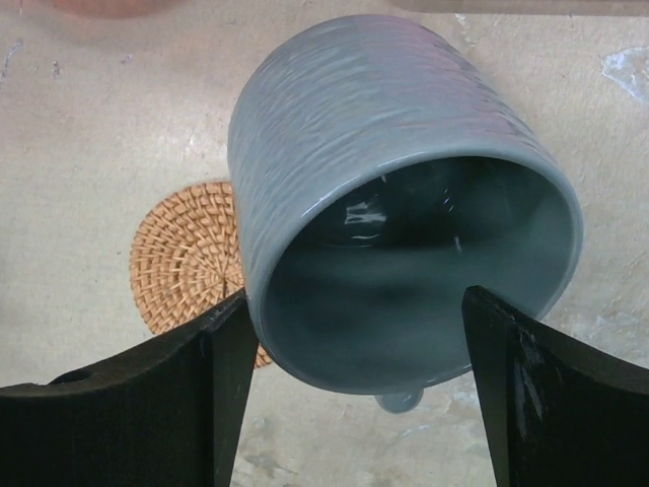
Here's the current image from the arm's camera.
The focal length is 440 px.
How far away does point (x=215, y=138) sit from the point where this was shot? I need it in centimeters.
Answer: ~21.7 centimeters
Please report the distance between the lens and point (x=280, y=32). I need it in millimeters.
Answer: ~201 millimeters
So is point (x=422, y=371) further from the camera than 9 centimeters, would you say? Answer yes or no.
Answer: yes
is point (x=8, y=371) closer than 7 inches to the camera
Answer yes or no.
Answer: no
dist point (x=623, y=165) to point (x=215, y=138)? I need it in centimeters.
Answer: ~18.7 centimeters
